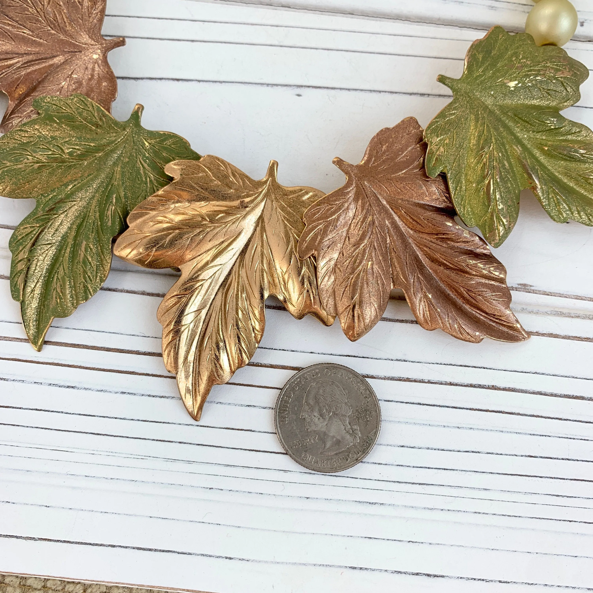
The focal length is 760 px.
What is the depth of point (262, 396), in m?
0.18
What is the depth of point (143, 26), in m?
0.18
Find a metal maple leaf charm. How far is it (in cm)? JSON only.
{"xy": [220, 265], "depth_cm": 17.0}
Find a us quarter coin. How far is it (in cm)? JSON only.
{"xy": [328, 417], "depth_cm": 17.5}
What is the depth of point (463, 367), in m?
0.18
